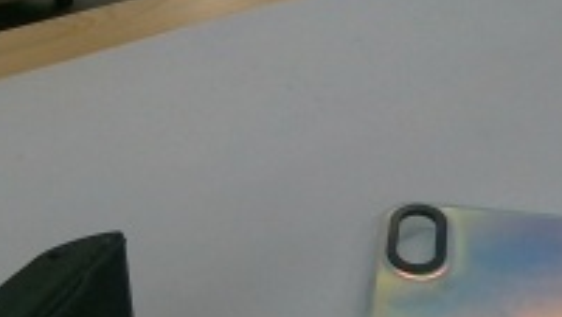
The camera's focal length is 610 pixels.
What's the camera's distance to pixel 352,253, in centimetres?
21.1cm
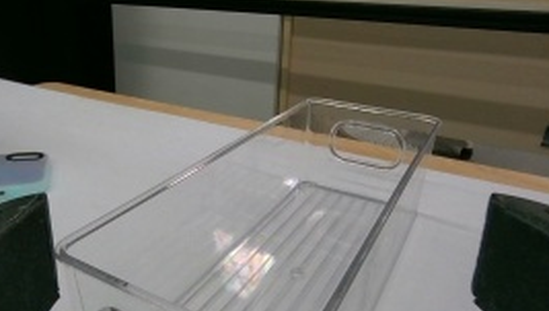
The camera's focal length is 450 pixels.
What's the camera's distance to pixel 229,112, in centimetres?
171.5cm
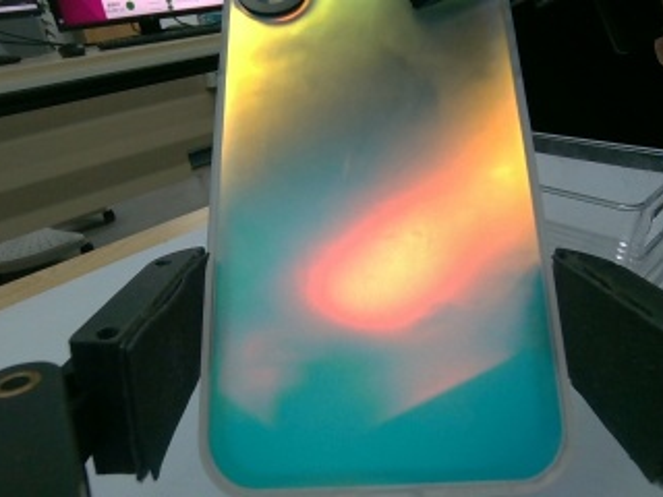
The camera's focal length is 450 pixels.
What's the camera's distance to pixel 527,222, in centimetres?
9.9cm
